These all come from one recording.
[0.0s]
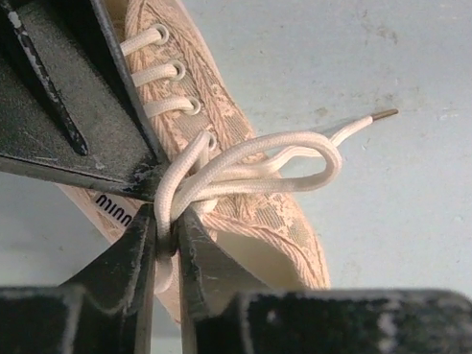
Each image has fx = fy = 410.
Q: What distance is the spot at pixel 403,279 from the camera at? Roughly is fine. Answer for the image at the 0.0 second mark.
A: approx. 0.27 metres
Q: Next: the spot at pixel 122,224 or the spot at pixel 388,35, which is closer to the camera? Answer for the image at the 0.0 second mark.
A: the spot at pixel 122,224
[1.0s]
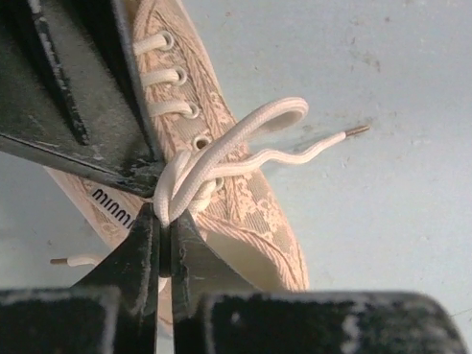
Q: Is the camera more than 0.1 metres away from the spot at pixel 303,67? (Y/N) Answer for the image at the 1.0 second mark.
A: Y
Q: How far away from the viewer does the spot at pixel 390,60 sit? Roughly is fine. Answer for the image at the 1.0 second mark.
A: approx. 0.26 metres
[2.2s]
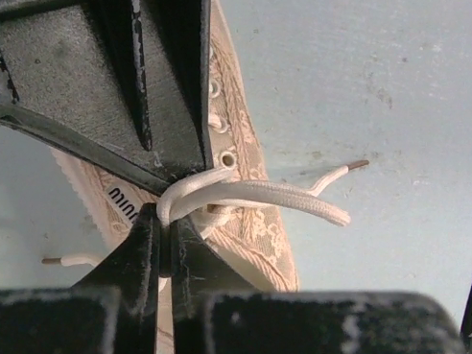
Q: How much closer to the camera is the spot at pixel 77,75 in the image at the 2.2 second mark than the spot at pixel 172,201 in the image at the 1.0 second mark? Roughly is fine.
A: 0.03 metres
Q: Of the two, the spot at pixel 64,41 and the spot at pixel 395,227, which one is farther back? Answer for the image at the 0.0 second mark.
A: the spot at pixel 395,227
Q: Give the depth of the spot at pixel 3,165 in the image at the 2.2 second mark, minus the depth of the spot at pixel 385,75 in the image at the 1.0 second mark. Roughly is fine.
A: -0.07 metres
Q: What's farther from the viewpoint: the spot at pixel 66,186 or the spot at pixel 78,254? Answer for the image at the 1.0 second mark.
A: the spot at pixel 78,254
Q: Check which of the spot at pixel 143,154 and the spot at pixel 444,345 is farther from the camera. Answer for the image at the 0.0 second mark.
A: the spot at pixel 143,154
